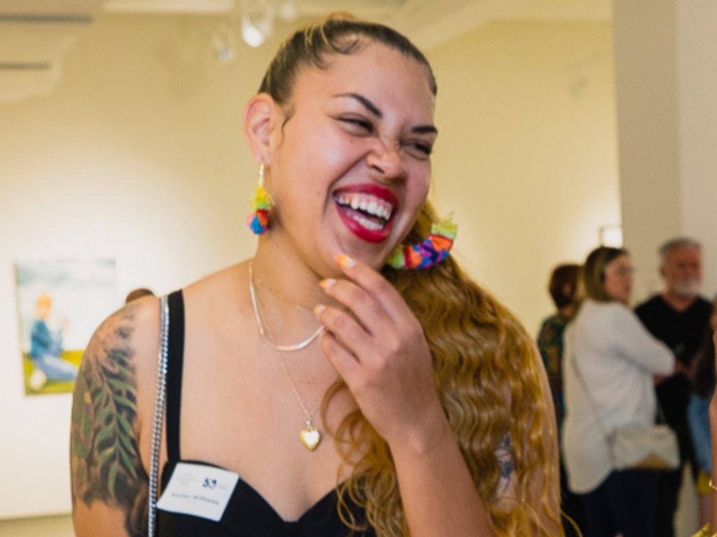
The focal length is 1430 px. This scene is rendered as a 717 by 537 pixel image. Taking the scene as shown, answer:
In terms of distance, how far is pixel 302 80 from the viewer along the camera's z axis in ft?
5.55

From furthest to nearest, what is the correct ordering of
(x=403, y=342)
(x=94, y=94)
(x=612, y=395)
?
(x=94, y=94), (x=612, y=395), (x=403, y=342)

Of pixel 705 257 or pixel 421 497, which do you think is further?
pixel 705 257

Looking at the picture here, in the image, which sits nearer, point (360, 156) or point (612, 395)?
point (360, 156)

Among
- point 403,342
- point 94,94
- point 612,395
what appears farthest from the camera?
point 94,94

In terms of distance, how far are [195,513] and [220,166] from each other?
8.08 m

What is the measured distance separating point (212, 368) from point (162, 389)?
0.07 m

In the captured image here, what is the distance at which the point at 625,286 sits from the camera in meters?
5.55

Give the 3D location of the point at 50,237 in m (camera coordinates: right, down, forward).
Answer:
(-1.98, -0.20, 9.39)

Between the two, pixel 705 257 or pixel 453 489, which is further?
pixel 705 257

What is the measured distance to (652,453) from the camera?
5412 millimetres

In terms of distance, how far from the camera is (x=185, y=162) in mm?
9600

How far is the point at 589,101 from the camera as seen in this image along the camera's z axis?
34.9ft

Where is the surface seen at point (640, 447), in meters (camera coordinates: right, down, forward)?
(1.08, 0.68, 5.40)

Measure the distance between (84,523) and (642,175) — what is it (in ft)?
16.2

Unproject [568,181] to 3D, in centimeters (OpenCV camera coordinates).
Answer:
(157, -65, 1066)

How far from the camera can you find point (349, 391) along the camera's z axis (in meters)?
1.71

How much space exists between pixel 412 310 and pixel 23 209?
25.7 ft

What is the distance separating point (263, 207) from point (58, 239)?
789 cm

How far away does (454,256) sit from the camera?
6.44ft

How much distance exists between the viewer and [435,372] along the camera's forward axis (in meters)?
1.80

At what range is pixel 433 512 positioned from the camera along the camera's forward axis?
1564 millimetres

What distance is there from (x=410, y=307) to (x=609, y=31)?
8.90 m
